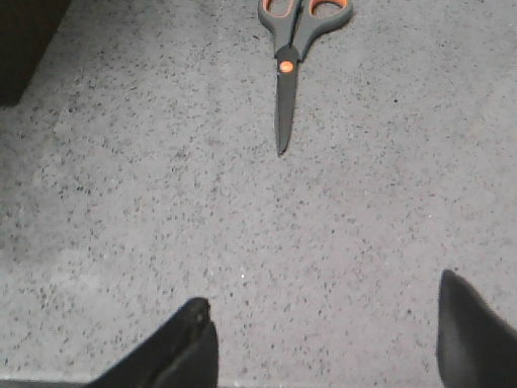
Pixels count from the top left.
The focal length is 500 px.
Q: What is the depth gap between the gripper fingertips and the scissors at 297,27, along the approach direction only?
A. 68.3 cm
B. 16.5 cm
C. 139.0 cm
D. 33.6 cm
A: D
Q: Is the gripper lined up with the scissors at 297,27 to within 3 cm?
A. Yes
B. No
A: B
